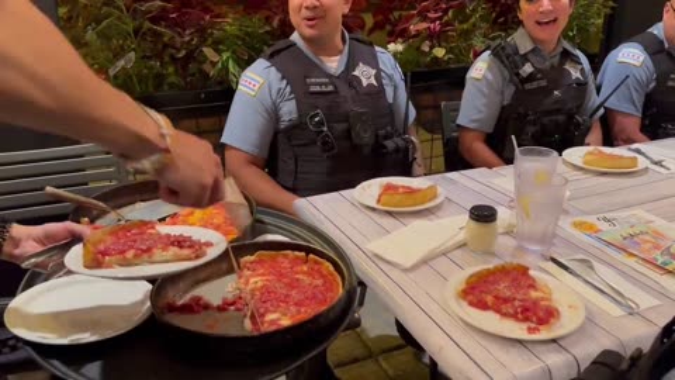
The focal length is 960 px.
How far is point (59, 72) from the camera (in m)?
1.115
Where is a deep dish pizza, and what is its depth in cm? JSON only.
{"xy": [274, 290], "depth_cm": 145.0}
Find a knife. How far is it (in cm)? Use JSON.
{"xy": [595, 286], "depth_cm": 144.8}
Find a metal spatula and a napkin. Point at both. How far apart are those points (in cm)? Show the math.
Metal spatula: at (82, 201), depth ≈ 155.4 cm
Napkin: at (429, 239), depth ≈ 158.1 cm
Offset in the image plane ≈ 56.6 cm
Depth offset = 158.1 − 155.4 = 2.7 cm
Straight-line distance = √(offset in the image plane² + depth offset²) = √(56.6² + 2.7²) = 56.7 cm
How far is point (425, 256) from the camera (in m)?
1.538
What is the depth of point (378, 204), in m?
1.761
